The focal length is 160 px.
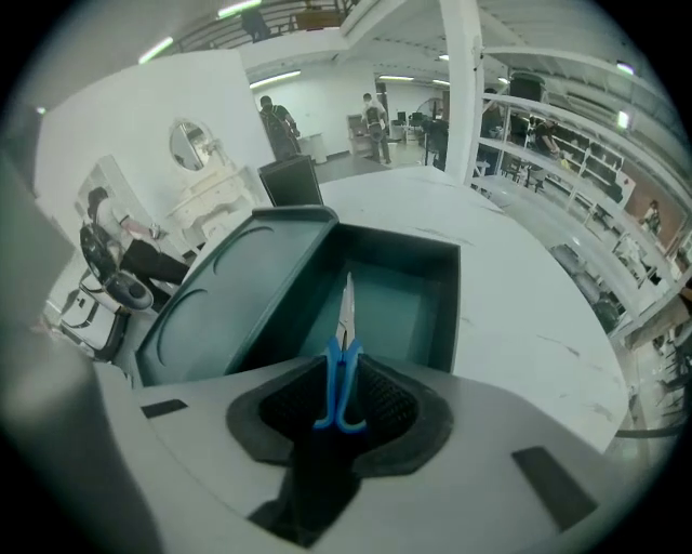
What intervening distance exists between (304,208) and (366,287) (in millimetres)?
120

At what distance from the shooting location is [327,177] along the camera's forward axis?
9.598 ft

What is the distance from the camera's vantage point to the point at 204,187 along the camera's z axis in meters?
1.314

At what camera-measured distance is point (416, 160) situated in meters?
3.517

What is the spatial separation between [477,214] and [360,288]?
0.269 meters

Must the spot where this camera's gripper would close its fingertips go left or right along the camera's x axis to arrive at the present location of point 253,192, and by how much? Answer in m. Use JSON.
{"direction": "left", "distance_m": 1.020}

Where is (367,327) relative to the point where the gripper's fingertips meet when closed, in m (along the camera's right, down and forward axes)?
(0.032, 0.003, 0.056)

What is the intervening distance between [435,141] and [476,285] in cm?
282.7

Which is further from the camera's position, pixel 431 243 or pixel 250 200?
pixel 250 200

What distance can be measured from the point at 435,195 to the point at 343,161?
13.536 ft

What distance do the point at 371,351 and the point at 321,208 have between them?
0.522 ft

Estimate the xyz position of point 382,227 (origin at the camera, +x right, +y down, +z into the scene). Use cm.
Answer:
(6.6, -7.6, 26.7)

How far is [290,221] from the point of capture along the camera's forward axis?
0.662ft

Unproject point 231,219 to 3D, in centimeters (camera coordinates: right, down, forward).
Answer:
(-35.5, -17.1, 44.9)

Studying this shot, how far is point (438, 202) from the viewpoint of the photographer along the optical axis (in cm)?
28.9

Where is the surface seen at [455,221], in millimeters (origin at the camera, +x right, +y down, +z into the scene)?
(197, -90, 245)

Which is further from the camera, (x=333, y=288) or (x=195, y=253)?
(x=195, y=253)

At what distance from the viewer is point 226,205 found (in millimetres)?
1550

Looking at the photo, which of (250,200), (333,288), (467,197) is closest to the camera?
(333,288)

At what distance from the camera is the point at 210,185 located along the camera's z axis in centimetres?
126.6

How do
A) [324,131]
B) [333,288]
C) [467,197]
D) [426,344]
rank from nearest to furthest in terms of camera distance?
[426,344] < [333,288] < [467,197] < [324,131]

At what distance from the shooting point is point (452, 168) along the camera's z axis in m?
1.362

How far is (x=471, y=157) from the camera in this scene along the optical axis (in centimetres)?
116.7

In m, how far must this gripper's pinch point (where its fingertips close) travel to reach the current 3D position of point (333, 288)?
0.098

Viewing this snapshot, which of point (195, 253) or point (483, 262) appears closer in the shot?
point (483, 262)

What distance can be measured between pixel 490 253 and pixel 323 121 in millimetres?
4894
